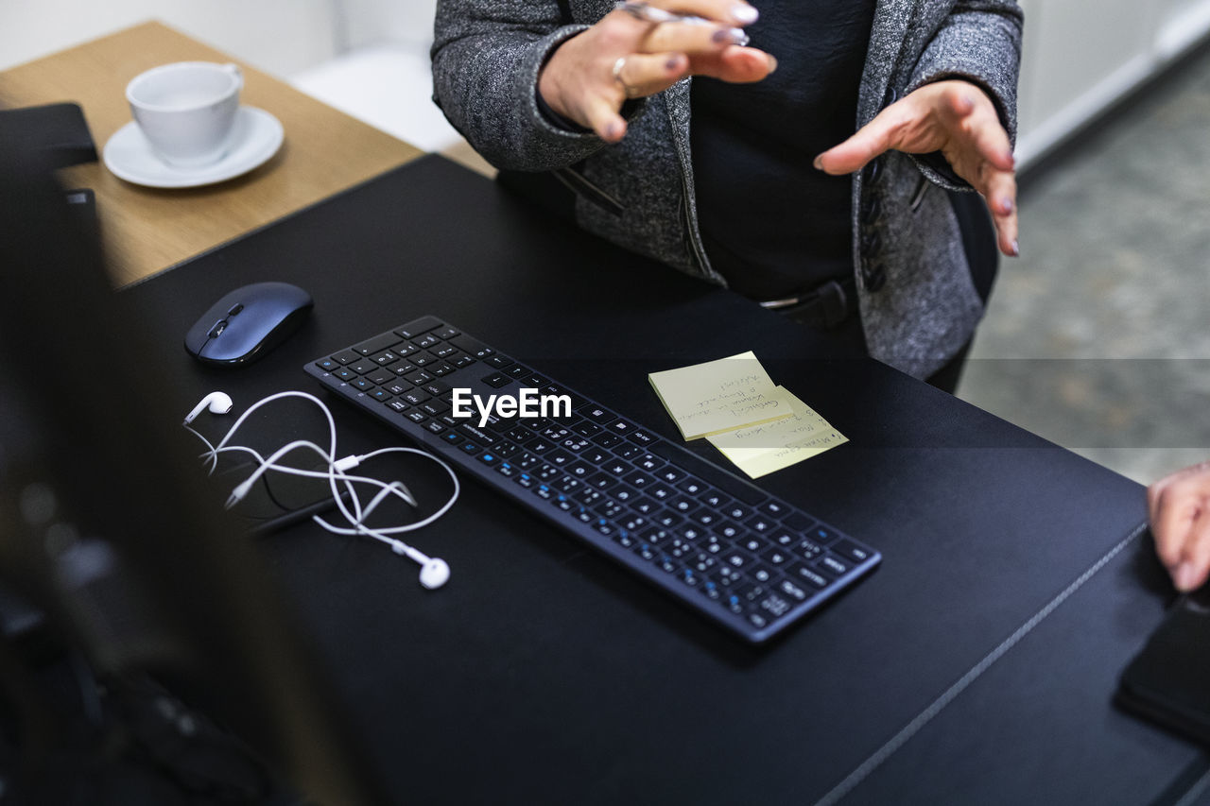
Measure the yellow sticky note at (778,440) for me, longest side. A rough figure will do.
74mm
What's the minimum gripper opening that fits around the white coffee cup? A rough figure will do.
91mm
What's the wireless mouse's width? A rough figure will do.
50mm
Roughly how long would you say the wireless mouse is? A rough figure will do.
94mm
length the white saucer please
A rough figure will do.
155mm
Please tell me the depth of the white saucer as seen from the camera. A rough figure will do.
1433mm
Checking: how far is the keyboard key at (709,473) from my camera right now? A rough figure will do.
1046mm
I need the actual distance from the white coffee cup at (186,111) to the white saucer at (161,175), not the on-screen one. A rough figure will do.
67mm
